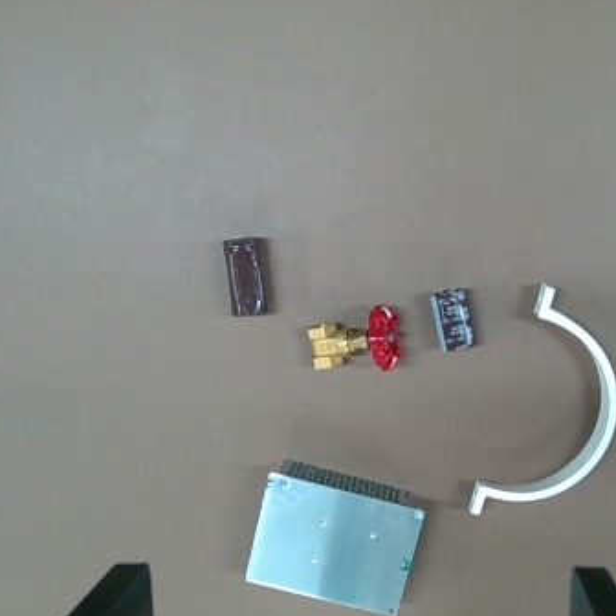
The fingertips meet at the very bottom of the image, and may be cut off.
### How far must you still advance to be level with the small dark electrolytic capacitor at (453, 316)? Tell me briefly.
Something like 403 millimetres.

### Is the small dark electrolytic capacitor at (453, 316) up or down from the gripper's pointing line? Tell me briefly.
The gripper should go up.

